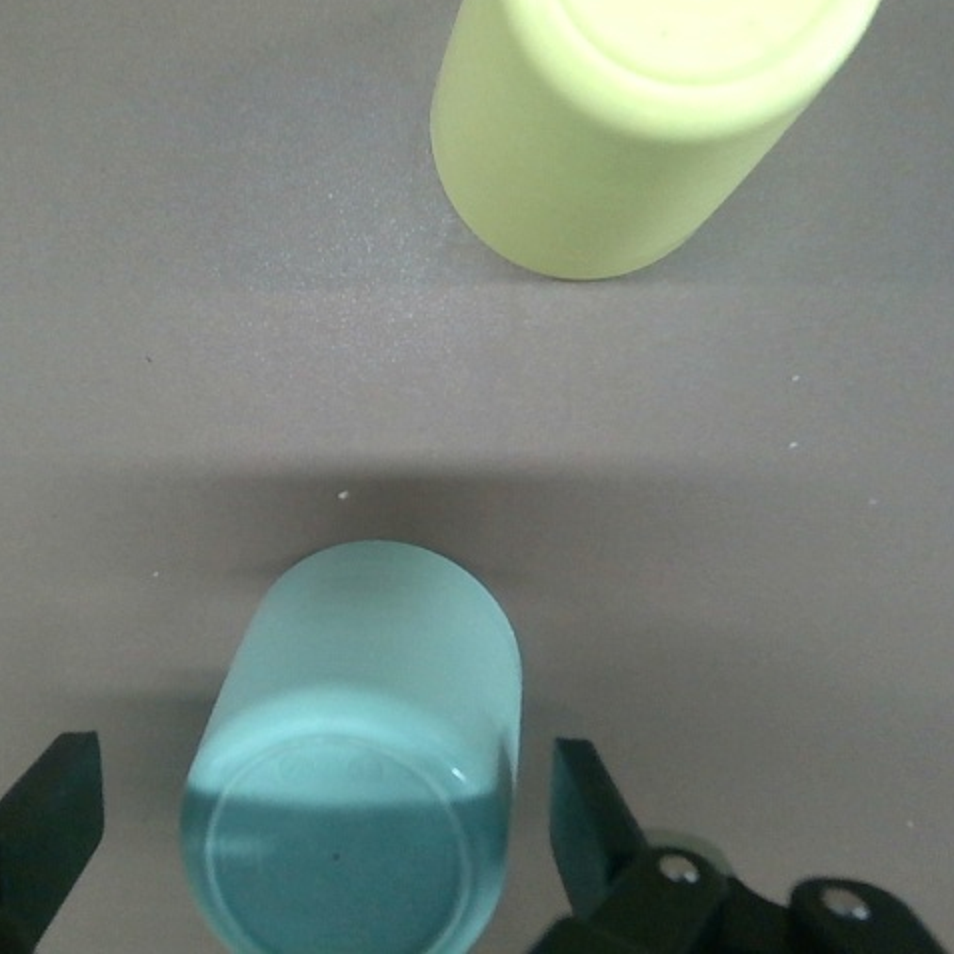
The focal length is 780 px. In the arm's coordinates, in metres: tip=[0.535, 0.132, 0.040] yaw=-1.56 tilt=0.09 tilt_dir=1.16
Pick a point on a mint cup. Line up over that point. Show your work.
Mint cup: at (353, 775)
Going straight down, the gripper lands at: (334, 758)
Gap right in the picture ≈ 0.009 m
Gap up in the picture ≈ 0.015 m (measured in the arm's xy plane; from this camera angle, the point appears below the landing spot)
Picture right, in the arm's axes = (cos(yaw), sin(yaw)) = (cos(-1.56), sin(-1.56)) = (0.011, -1.000)
Picture up, in the arm's axes = (-sin(yaw), cos(yaw)) = (1.000, 0.011)
Move = gap right × picture right + gap up × picture up = 0.009 × (0.011, -1.000) + 0.015 × (1.000, 0.011) = (0.015, -0.009) m
New position = tip + move = (0.535, 0.132) + (0.015, -0.009) = (0.550, 0.123) m
Distance to move = √(0.015² + (-0.009)²) = 0.017 m
Lined up to begin with (within 0.02 m)? 0.017 < 0.02, so yes
